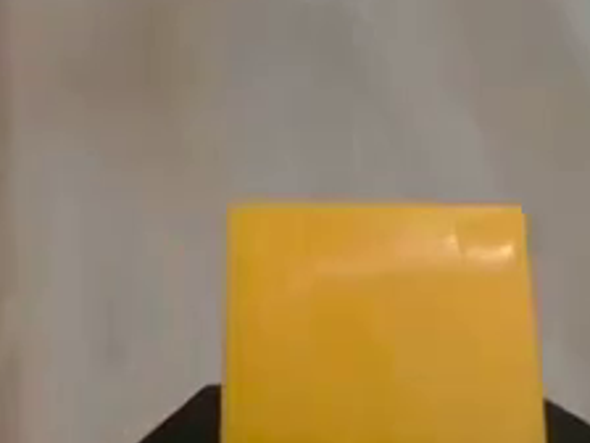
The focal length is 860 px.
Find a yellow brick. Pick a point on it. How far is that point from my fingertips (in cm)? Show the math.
Where the fingertips would meet: pixel (355, 420), depth ≈ 10.9 cm
Yellow brick: pixel (383, 394), depth ≈ 8.2 cm
Forward = object depth - fingertip depth = 8.2 - 10.9 = -2.7 cm
Right of the fingertips ≈ 0.0 cm
Down from the fingertips ≈ -0.7 cm
Total distance = √(forward² + right² + down²) = √((-2.7)² + 0.0² + (-0.7)²) = 2.8 cm
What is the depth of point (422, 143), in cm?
25.6
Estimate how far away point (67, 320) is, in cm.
21.5
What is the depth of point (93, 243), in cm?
22.7
